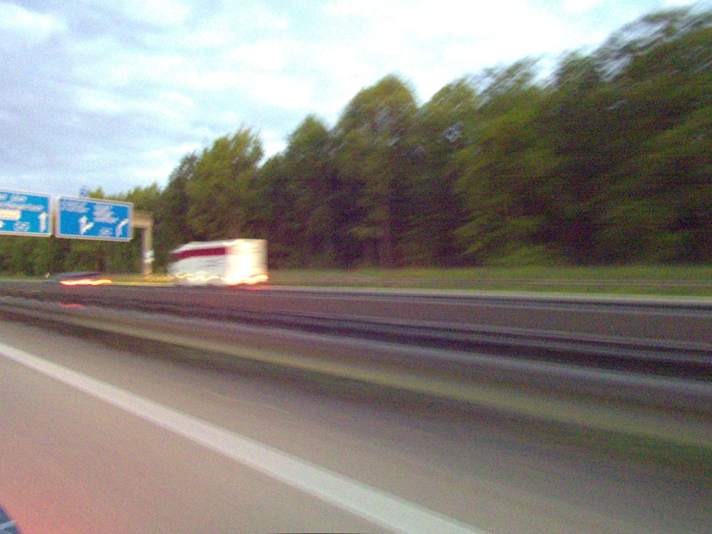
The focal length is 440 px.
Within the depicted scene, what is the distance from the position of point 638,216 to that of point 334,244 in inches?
1342

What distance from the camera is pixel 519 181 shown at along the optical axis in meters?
39.7

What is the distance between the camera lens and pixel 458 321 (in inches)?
150

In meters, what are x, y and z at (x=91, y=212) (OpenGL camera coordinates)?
(-29.98, 5.95, -48.01)

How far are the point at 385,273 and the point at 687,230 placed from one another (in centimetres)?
2608

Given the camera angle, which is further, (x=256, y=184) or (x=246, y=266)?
(x=256, y=184)

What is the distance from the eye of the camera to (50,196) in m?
46.5

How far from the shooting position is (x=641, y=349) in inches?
175

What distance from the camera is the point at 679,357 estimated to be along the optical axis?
4.17 meters

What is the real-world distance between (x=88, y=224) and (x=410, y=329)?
52093 millimetres

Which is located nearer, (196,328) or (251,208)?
(196,328)

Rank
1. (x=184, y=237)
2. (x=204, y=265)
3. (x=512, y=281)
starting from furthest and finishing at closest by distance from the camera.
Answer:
1. (x=184, y=237)
2. (x=204, y=265)
3. (x=512, y=281)

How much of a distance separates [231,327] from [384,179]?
123 feet

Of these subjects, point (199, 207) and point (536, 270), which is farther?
point (199, 207)

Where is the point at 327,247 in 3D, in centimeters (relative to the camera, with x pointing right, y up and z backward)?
(-395, 251, -5949)

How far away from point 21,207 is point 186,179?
25.8 metres

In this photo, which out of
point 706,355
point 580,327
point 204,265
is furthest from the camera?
point 204,265

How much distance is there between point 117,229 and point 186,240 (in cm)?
1643

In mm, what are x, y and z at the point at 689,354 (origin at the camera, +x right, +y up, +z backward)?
(2841, -730, -4032)

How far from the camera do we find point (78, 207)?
46.9m

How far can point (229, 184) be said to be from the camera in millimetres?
61039

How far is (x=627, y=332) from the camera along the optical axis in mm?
3043

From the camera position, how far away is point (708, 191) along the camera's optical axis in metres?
31.3
